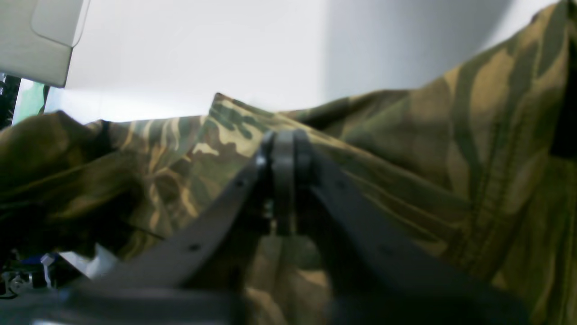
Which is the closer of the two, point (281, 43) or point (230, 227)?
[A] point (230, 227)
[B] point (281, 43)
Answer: [A] point (230, 227)
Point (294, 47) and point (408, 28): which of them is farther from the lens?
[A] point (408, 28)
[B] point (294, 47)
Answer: [B] point (294, 47)
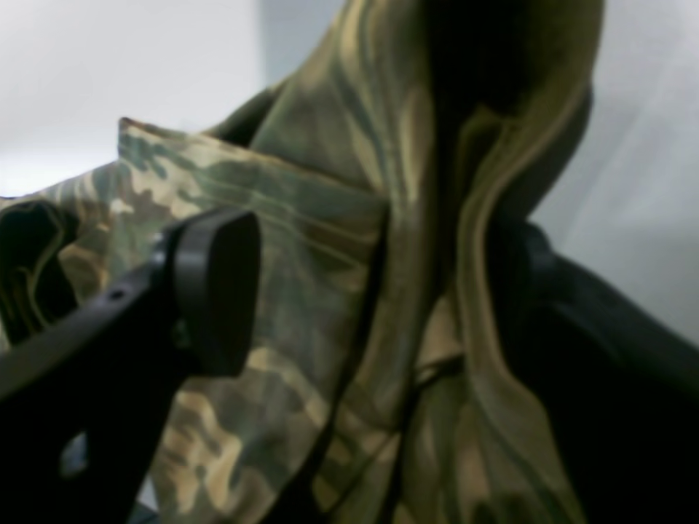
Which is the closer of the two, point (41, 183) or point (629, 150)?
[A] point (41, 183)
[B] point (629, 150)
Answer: [B] point (629, 150)
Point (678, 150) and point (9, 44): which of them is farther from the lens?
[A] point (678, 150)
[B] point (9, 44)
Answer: [B] point (9, 44)
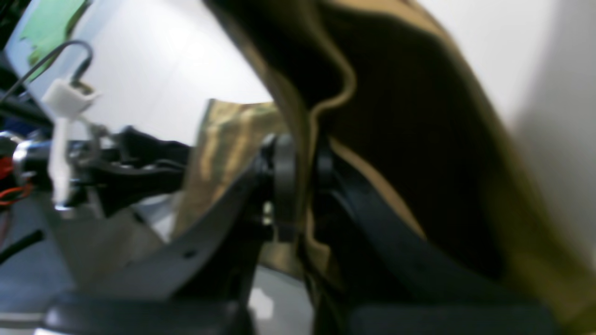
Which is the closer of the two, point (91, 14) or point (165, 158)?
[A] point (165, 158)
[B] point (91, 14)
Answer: [A] point (165, 158)
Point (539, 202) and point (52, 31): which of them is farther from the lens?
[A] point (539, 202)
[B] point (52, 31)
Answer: [B] point (52, 31)
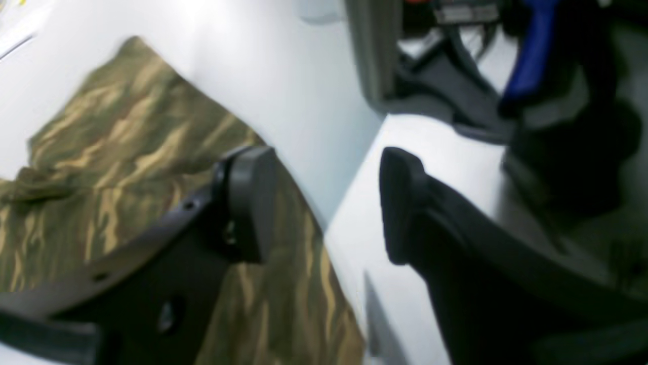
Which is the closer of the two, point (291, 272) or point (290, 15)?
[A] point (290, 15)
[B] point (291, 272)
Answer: [B] point (291, 272)
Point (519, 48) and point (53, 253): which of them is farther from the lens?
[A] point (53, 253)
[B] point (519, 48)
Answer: [A] point (53, 253)
